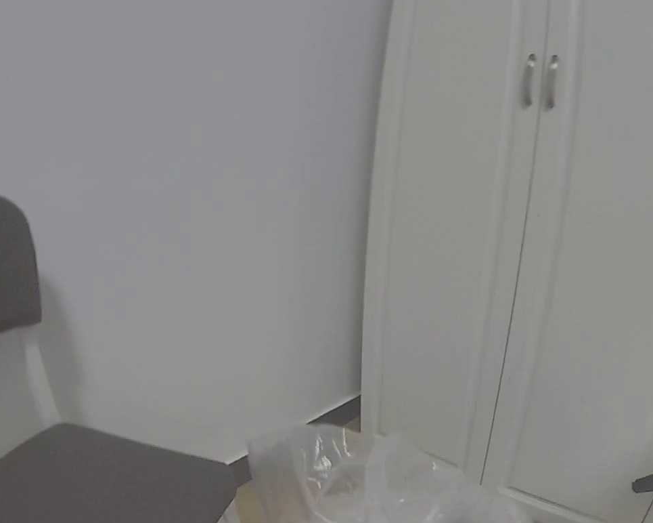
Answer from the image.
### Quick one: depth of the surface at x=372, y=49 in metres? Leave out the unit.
1.107

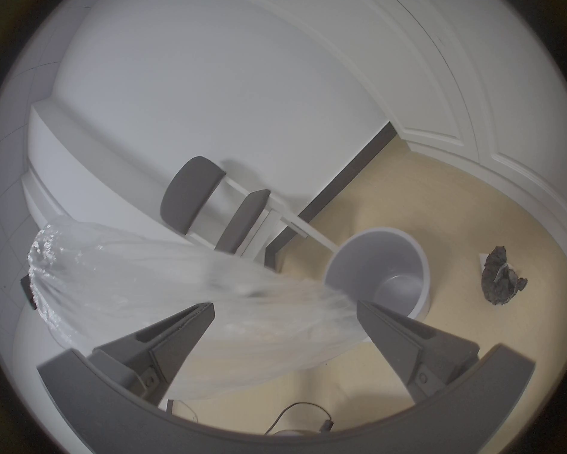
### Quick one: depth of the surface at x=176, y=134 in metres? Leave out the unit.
0.674

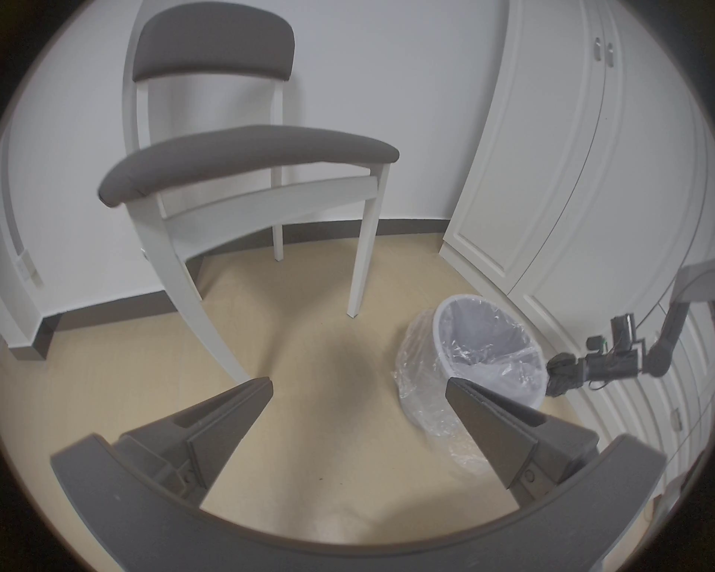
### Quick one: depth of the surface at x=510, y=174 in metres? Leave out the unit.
0.501

